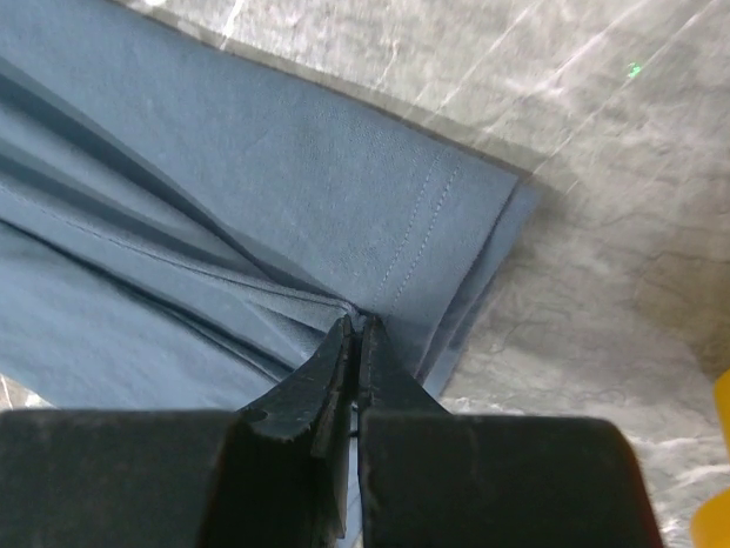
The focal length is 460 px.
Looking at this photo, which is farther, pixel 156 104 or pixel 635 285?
pixel 156 104

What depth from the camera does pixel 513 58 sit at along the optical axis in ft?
0.39

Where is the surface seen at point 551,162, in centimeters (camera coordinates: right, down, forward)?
(5.2, -3.1, 12.7)

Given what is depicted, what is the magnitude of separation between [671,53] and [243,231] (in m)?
0.14

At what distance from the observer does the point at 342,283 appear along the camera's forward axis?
161 millimetres

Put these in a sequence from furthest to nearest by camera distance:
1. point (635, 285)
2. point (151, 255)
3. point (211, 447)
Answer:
1. point (151, 255)
2. point (635, 285)
3. point (211, 447)

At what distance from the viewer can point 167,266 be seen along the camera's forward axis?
7.51 inches

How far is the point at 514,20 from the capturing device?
0.376 ft

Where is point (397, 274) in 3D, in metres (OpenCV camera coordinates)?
(0.011, 0.000, 0.150)

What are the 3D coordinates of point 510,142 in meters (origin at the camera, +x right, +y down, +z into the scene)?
(0.041, -0.037, 0.129)

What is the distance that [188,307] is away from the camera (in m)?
0.20

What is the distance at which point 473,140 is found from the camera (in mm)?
132

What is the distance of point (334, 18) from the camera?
0.425ft

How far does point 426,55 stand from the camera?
12.6cm

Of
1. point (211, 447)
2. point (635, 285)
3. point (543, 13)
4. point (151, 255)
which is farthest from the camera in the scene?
point (151, 255)

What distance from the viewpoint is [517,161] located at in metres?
0.13

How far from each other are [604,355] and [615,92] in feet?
0.27

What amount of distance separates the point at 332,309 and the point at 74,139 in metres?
0.12

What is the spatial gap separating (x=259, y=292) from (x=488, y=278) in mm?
85

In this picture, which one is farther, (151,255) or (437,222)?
(151,255)

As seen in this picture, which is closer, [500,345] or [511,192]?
[511,192]

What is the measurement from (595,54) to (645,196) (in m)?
0.04

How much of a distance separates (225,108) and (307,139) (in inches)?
1.20
